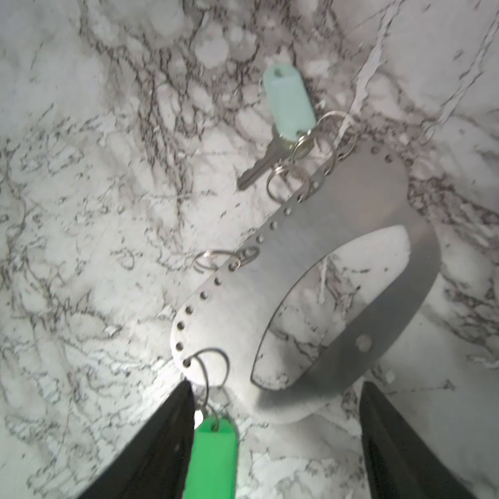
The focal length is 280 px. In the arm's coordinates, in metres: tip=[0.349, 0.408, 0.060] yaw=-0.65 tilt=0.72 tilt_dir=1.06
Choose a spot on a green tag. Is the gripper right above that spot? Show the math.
Green tag: pixel (213, 457)
Where the gripper would land: (285, 372)
Offset right in the picture ≈ -0.033 m
Offset up in the picture ≈ -0.034 m
Picture right, in the arm's axes = (cos(yaw), sin(yaw)) = (cos(-0.65), sin(-0.65)) = (0.796, -0.605)
Picture up, in the arm's axes = (-sin(yaw), cos(yaw)) = (0.605, 0.796)
Move = offset right × picture right + offset up × picture up = -0.033 × (0.796, -0.605) + (-0.034) × (0.605, 0.796) = (-0.047, -0.007) m
Goal = tip + move = (0.349, 0.408) + (-0.047, -0.007) = (0.302, 0.401) m
Length of the move = √((-0.047)² + (-0.007)²) = 0.048 m
Lined up (within 0.02 m)? 0.048 ≥ 0.02, so no
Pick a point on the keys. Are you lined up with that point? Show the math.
Keys: pixel (260, 168)
Where the gripper would land: (285, 372)
Offset right in the picture ≈ -0.013 m
Offset up in the picture ≈ 0.101 m
Picture right, in the arm's axes = (cos(yaw), sin(yaw)) = (cos(-0.65), sin(-0.65)) = (0.796, -0.605)
Picture up, in the arm's axes = (-sin(yaw), cos(yaw)) = (0.605, 0.796)
Move = offset right × picture right + offset up × picture up = -0.013 × (0.796, -0.605) + 0.101 × (0.605, 0.796) = (0.051, 0.088) m
Goal = tip + move = (0.349, 0.408) + (0.051, 0.088) = (0.400, 0.496) m
Length of the move = √(0.051² + 0.088²) = 0.102 m
Lined up (within 0.02 m)? 0.102 ≥ 0.02, so no
